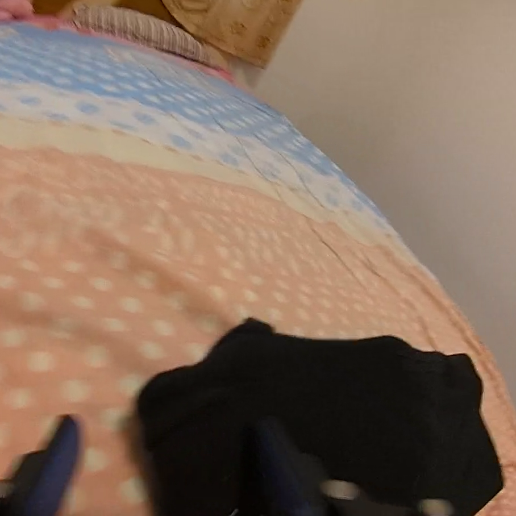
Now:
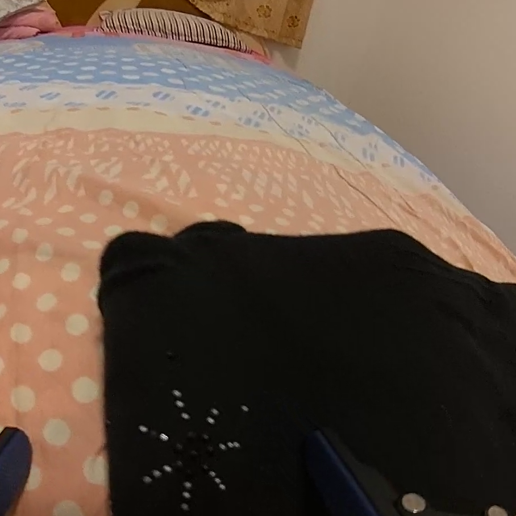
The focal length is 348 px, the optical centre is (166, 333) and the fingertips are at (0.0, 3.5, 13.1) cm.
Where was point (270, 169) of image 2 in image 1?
[257, 224]
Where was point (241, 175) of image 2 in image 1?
[235, 234]
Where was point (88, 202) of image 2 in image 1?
[98, 262]
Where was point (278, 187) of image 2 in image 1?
[268, 250]
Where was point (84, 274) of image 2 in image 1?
[110, 362]
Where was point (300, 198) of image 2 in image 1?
[288, 263]
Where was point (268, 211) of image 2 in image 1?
[266, 284]
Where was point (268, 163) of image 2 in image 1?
[253, 216]
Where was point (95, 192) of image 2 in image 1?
[104, 250]
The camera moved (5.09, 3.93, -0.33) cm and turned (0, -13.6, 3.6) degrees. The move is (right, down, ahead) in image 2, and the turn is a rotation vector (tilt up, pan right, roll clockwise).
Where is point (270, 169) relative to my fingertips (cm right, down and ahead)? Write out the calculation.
Match in image 1: (257, 224)
Lens distortion: too large to triangulate
Estimated depth ≈ 27.0 cm
Right of the camera ≈ 9.1 cm
Down from the camera ≈ -14.3 cm
Offset = (right, down, depth) − fingertips = (9.1, -14.3, 27.0) − (0.0, 3.5, 13.1) = (9.1, -17.8, 13.9) cm
Between the fingers? no
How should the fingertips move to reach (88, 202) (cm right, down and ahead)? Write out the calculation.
Match in image 1: (98, 262)
Lens distortion: large, but it has little effect on this depth
With the camera's turn undone = (98, 262) rotated by (0, 13.6, -3.6) degrees = (177, 265)
Disparity in x = 177 − 88 = 89 px
Pixels from centre = 177 − 166 = 11 px
Depth = (focal length × move right − pixels from centre × move ahead) / disparity = (348 × 5.09 − 11 × (-0.33)) / 89 = (1771.32 − (-3.63)) / 89 = 1774.95 / 89 = 19.9 cm
Right of the camera ≈ -4.8 cm
Down from the camera ≈ -8.0 cm
Offset = (right, down, depth) − fingertips = (-4.8, -8.0, 19.9) − (0.0, 3.5, 13.1) = (-4.8, -11.5, 6.8) cm
Between the fingers? no
